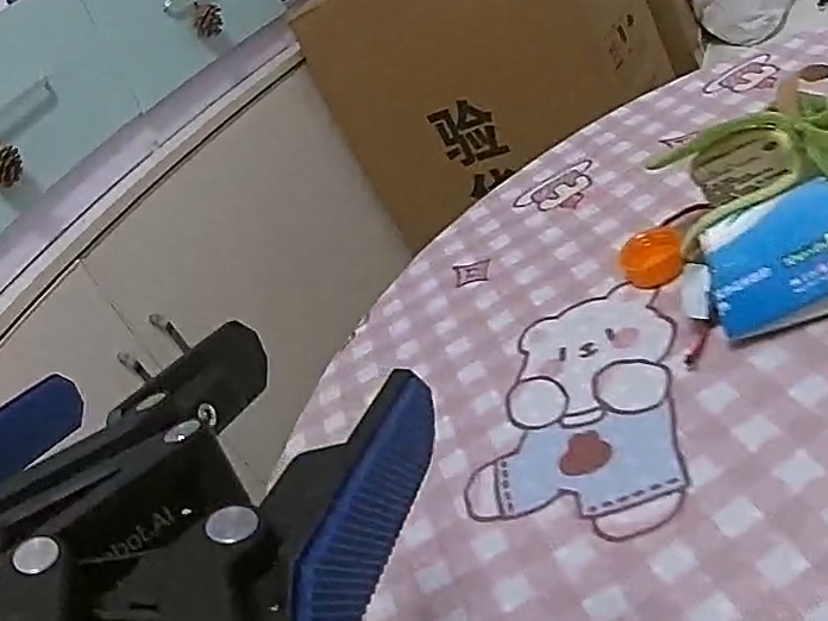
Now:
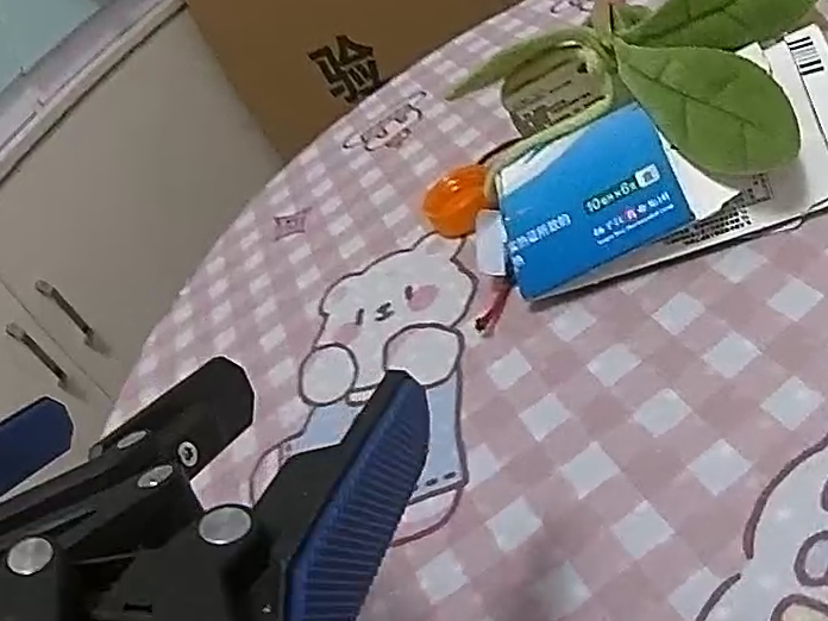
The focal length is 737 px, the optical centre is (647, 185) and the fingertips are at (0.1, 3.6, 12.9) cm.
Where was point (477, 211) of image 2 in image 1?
[679, 266]
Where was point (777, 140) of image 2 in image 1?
out of view
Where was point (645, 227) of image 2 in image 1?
out of view
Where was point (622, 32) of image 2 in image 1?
[810, 119]
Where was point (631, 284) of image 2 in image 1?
[817, 327]
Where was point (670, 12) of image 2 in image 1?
out of view
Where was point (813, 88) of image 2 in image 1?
out of view
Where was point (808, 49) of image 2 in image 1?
out of view
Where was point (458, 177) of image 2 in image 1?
[649, 236]
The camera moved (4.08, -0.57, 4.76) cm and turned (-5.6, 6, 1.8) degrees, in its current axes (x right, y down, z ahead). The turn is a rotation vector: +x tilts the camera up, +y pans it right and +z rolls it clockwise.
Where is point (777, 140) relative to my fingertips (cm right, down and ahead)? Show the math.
Same point in image 1: out of view, so can't triangulate
Estimated depth ~ 19.9 cm
Right of the camera = (x - centre x) * depth / focal length = (777 - 647) * 19.9 / 737 = 3.5 cm
Down from the camera = (y - centre y) * depth / focal length = (140 - 185) * 19.9 / 737 = -1.2 cm
Offset = (right, down, depth) - fingertips = (3.5, -1.2, 19.9) - (0.1, 3.6, 12.9) = (3.4, -4.8, 7.0) cm
Would closing now pinch that exact spot? no
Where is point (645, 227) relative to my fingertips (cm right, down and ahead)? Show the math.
Same point in image 1: out of view, so can't triangulate
Estimated depth ~ 21.3 cm
Right of the camera = (x - centre x) * depth / focal length = (645 - 647) * 21.3 / 737 = -0.1 cm
Down from the camera = (y - centre y) * depth / focal length = (227 - 185) * 21.3 / 737 = 1.2 cm
Offset = (right, down, depth) - fingertips = (-0.1, 1.2, 21.3) - (0.1, 3.6, 12.9) = (-0.2, -2.4, 8.4) cm
Would closing now pinch that exact spot? no
